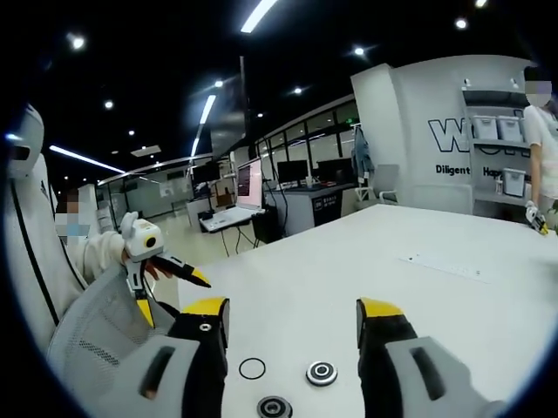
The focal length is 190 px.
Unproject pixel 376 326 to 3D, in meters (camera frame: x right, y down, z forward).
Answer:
(0.056, 0.073, 0.093)

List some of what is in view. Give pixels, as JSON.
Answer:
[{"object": "wheel", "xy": [322, 374]}, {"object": "ring", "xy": [252, 369]}]

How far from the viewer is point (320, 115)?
149.43 inches

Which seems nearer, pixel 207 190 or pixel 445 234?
pixel 445 234

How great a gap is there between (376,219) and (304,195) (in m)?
1.506

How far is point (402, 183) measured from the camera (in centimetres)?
207.9

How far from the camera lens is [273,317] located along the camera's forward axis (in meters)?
0.331

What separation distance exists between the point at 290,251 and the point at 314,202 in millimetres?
1694

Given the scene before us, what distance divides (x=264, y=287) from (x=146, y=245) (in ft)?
0.986

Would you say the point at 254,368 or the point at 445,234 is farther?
the point at 445,234

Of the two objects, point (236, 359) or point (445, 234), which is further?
point (445, 234)

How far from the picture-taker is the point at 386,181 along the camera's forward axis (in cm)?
215.2

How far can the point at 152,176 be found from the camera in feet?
14.449

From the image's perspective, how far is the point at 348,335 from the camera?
0.254 metres

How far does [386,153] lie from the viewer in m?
2.182

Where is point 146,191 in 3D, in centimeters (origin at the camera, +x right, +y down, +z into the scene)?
(-429.5, -68.2, 430.8)

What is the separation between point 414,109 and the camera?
5.760ft

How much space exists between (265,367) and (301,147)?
4.804 m
